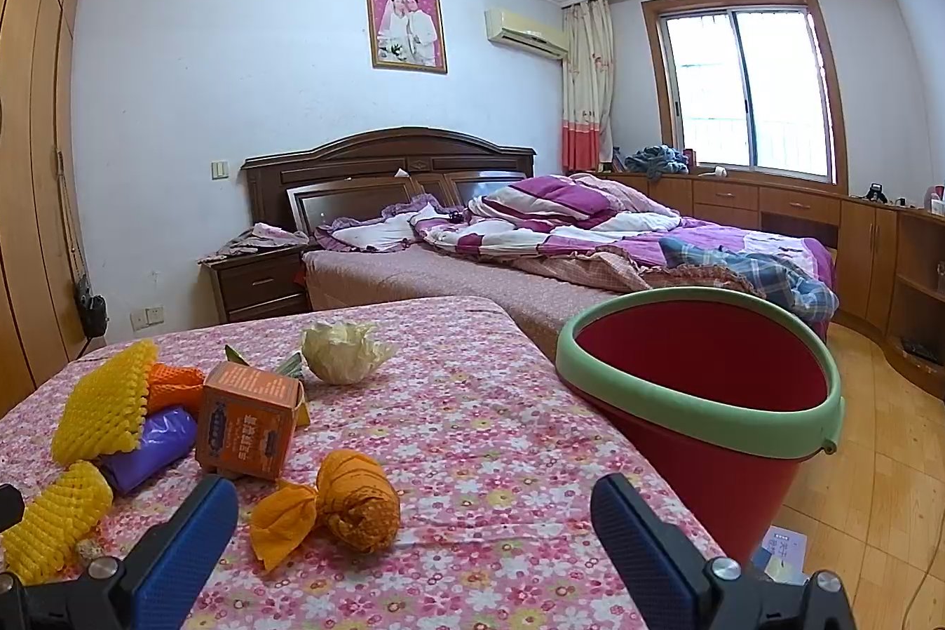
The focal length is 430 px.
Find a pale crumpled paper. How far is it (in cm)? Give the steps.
Location: (340, 351)
Opposite edges: (302, 353), (396, 353)
Size in the image = 396 - 302 = 94 px
Actual size ≈ 7.3 cm
Depth = focal length × actual size / size in the image = 430 × 7.3 / 94 = 33.4 cm
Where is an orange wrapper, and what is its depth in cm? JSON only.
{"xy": [340, 506], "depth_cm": 16.3}
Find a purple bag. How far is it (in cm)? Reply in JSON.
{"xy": [152, 445], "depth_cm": 21.9}
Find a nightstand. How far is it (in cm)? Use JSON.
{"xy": [256, 282], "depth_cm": 182.5}
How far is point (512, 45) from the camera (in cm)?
261.3
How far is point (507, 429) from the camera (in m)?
0.239
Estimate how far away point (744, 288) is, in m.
0.557
